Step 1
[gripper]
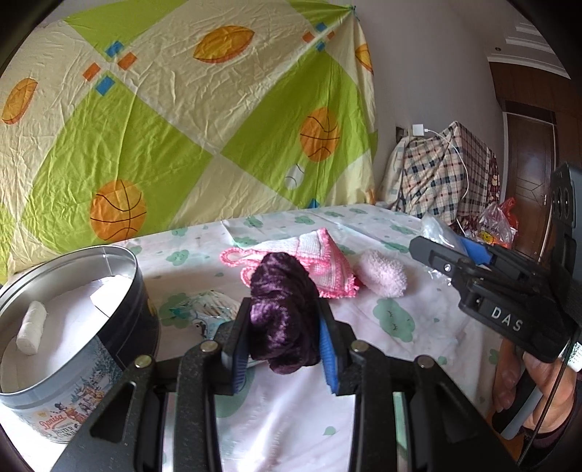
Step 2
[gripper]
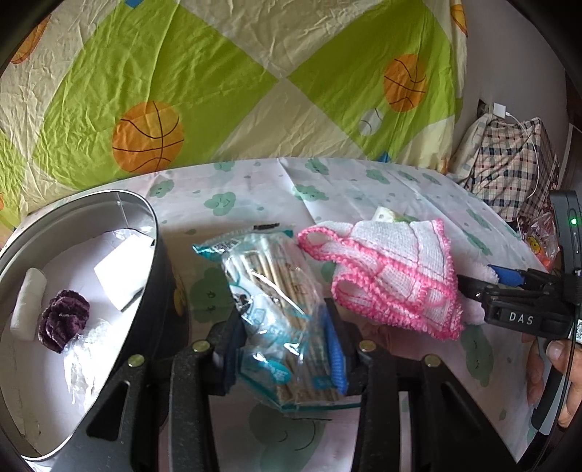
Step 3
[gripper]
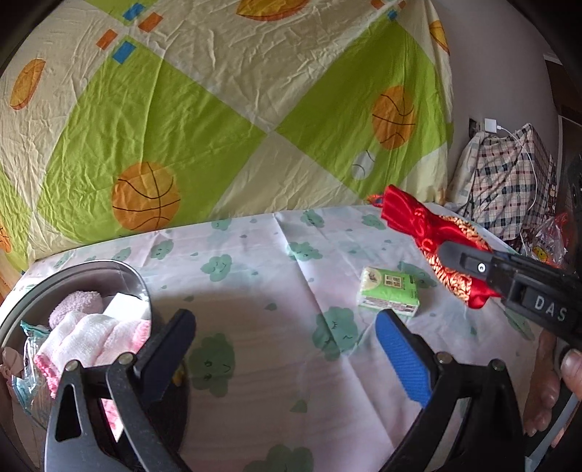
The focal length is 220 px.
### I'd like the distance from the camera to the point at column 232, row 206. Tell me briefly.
Looks like 435 mm.

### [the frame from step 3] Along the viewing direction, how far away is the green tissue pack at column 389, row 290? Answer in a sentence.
I'd say 210 mm.

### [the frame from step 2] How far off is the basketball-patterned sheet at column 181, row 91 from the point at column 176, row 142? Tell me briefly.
Close to 98 mm.

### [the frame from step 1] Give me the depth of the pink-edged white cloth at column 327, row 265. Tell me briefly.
202 mm from the camera.

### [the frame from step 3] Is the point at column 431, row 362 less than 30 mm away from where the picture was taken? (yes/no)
No.

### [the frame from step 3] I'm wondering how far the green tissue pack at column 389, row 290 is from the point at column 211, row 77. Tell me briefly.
Somewhere around 403 mm.

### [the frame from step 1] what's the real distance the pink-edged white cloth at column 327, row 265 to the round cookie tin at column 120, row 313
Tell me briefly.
Around 181 mm.

